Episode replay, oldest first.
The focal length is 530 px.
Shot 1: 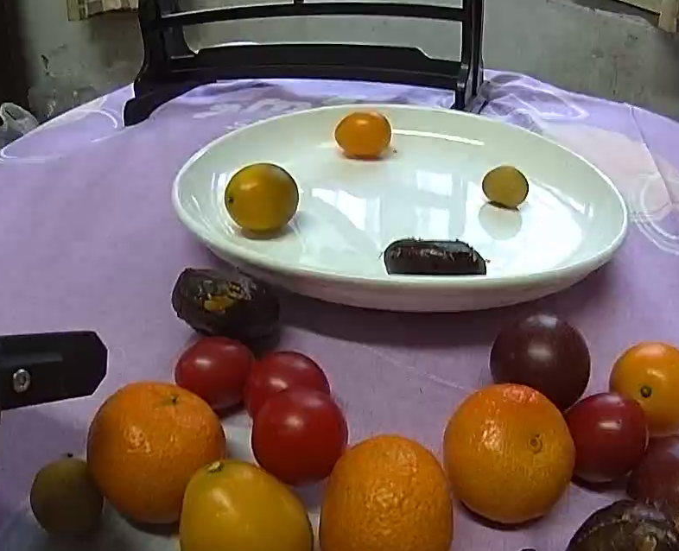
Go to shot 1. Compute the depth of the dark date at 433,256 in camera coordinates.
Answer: approx. 8.5 in
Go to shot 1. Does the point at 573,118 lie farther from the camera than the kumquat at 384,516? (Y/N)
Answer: Y
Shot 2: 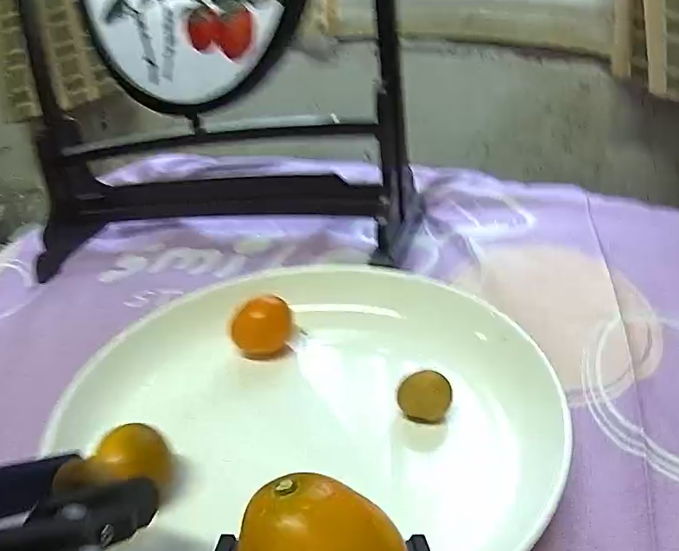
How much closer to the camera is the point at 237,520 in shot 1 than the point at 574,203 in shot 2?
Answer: 13.8 in
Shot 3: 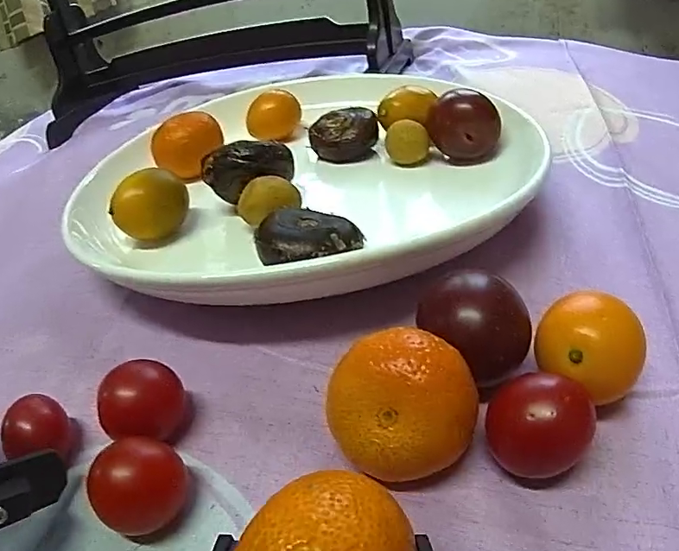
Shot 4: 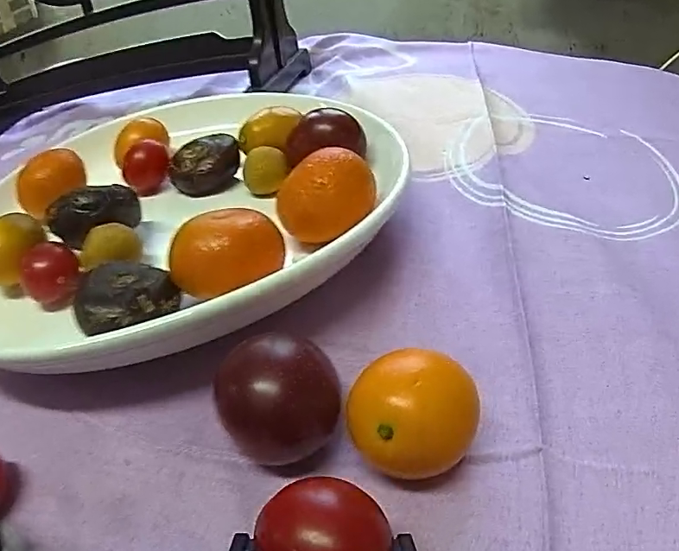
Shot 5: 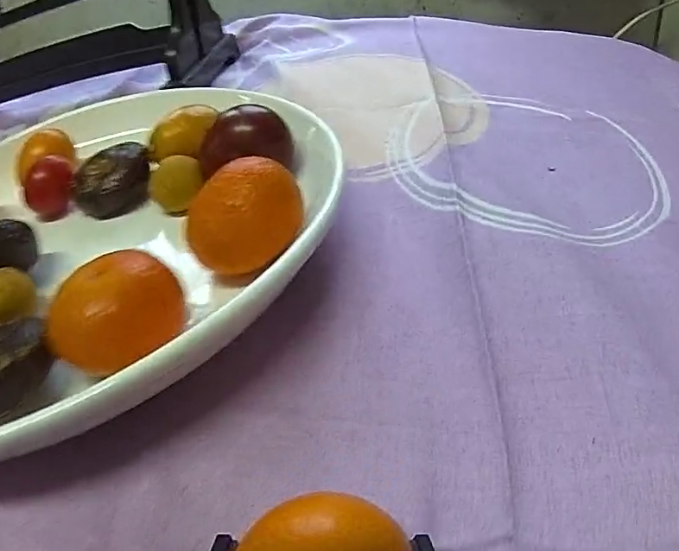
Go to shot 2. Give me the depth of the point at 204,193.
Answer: approx. 19.0 in
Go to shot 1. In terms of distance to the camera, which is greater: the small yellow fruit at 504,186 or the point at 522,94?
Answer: the point at 522,94
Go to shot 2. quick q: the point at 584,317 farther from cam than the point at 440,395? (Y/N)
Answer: Y
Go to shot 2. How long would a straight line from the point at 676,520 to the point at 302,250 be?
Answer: approx. 13.2 in
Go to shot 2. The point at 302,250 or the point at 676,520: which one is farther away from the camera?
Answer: the point at 302,250
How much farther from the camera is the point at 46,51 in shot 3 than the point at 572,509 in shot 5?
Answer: 43.3 in
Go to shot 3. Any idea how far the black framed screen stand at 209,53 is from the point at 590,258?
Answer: approx. 16.7 in
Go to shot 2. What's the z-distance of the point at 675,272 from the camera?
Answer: approx. 14.3 in
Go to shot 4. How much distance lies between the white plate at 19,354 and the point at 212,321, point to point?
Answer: approx. 2.7 in
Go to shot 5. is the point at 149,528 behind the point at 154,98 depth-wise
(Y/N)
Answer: N
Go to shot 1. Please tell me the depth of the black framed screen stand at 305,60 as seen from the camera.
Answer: approx. 20.7 in
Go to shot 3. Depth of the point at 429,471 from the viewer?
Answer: approx. 5.4 in
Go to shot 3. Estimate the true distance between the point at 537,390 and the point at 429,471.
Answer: approx. 1.5 in
